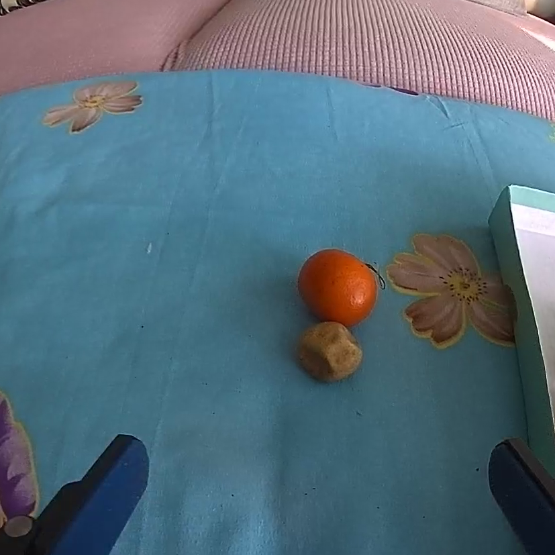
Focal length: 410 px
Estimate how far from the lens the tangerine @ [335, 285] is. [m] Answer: about 0.170m
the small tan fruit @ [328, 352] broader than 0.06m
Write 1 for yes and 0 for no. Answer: 0
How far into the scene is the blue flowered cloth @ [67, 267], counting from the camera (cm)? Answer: about 19.2cm
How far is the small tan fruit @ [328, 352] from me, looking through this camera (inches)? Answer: about 6.4in
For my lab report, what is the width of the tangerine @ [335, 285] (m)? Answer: about 0.035m
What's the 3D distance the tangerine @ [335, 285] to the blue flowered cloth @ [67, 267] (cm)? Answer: about 14.4cm
